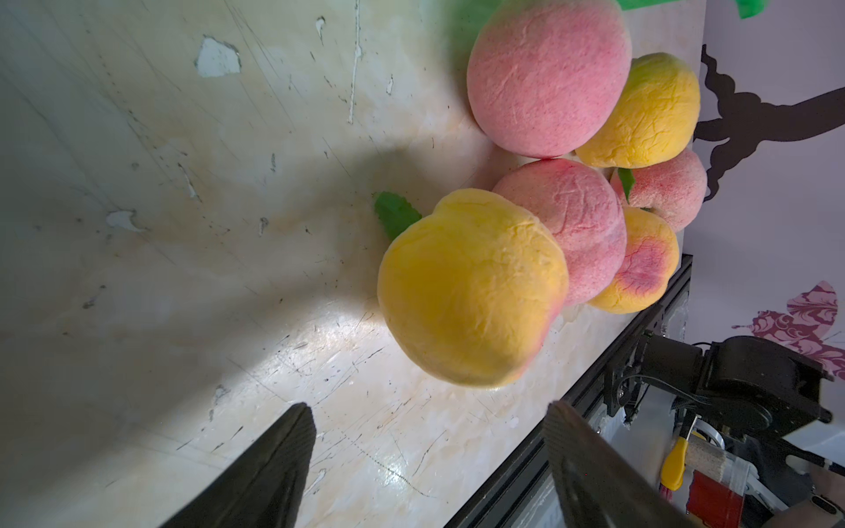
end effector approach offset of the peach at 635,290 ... 108 millimetres
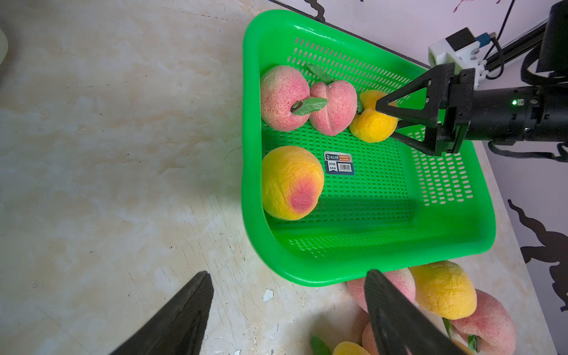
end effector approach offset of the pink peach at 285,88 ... 172 millimetres
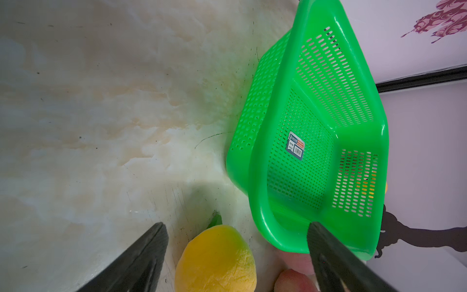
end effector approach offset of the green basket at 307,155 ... 217 millimetres
